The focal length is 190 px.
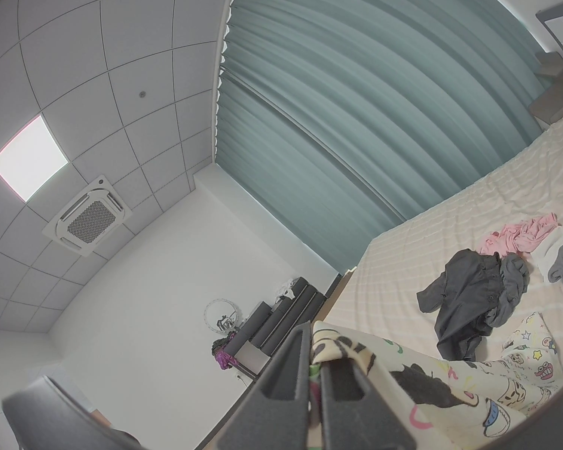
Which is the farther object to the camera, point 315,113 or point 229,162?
point 229,162

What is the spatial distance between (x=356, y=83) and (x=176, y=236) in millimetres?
3208

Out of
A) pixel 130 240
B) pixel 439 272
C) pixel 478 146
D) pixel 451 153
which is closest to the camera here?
pixel 439 272

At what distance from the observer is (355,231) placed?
2.169m

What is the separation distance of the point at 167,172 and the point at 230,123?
1.146 metres

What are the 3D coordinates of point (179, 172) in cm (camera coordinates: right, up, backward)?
(-159.8, 79.9, -279.7)

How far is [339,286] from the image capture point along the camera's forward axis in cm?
283.1

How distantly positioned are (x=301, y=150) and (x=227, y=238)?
1955mm

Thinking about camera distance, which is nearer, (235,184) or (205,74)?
(205,74)

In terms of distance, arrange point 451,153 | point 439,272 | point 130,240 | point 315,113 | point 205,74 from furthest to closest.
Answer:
1. point 130,240
2. point 205,74
3. point 315,113
4. point 451,153
5. point 439,272

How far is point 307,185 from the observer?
221.9 cm

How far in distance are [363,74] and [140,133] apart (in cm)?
222.5

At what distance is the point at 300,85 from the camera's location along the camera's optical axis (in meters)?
1.438

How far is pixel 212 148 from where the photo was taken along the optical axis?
3028 mm

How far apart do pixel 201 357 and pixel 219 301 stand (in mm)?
886

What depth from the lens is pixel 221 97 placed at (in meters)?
2.169

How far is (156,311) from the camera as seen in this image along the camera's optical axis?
2.555 m

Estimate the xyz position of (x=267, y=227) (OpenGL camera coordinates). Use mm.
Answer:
(-221, -40, -3095)

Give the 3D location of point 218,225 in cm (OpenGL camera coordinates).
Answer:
(-107.7, -1.0, -325.3)

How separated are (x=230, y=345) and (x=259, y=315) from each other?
0.561 meters

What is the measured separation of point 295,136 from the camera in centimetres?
186.2

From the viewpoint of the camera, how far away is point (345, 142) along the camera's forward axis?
5.061ft
